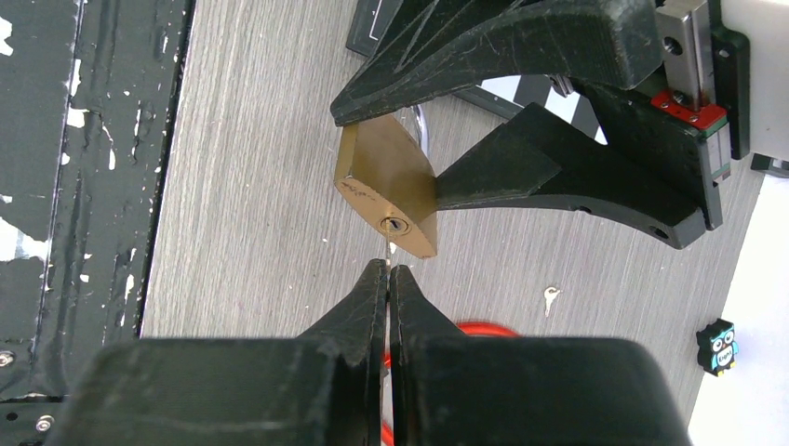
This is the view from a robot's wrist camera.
**Question:** open gripper how much for the brass padlock at pixel column 384, row 177 in cm?
**Answer:** The brass padlock at pixel column 384, row 177: about 6.7cm.

**Question:** What is the depth value of the brass padlock at pixel column 384, row 177 in cm?
**Answer:** Roughly 16.6cm from the viewpoint.

